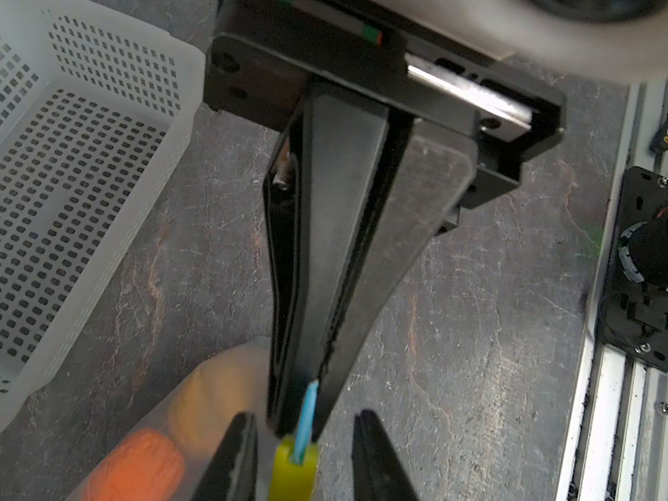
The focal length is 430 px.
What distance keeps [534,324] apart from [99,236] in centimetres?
44.7

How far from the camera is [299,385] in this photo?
10.7cm

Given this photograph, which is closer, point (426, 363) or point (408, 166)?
point (408, 166)

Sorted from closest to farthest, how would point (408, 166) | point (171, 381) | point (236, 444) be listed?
point (236, 444) < point (408, 166) < point (171, 381)

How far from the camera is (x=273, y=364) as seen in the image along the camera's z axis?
0.392 feet

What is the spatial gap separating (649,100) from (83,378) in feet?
2.30

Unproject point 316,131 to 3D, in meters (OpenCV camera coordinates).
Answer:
(-0.004, -0.026, 0.098)

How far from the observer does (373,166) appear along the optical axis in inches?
4.05

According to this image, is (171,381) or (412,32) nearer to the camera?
(412,32)

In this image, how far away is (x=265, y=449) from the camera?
0.34 meters

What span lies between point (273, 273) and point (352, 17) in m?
0.07

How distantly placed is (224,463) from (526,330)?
42.4cm

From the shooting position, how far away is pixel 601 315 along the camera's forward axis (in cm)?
45.2

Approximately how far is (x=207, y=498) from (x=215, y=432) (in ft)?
1.06

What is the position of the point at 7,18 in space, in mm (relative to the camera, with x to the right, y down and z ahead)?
(-345, -228, 401)

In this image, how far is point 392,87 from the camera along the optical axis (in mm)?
102

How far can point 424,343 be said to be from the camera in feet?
1.43

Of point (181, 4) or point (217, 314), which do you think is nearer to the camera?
point (217, 314)

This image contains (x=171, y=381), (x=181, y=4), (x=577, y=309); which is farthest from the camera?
(x=181, y=4)

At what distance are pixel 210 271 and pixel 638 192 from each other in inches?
18.46

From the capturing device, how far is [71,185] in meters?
0.44

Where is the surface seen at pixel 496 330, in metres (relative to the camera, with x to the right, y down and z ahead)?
(0.156, 0.070, 0.446)

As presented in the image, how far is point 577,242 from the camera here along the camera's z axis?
481mm
